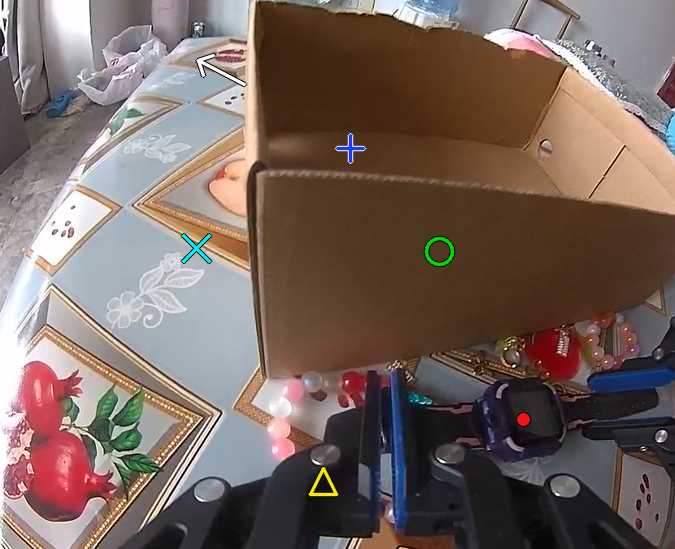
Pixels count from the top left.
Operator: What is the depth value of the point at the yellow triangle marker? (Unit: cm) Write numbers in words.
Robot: Seven centimetres.
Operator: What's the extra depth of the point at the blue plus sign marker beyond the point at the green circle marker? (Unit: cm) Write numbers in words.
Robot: Nineteen centimetres.
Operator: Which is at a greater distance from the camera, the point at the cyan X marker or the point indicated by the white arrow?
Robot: The point indicated by the white arrow.
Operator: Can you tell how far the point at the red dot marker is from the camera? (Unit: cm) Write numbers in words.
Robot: Fifteen centimetres.
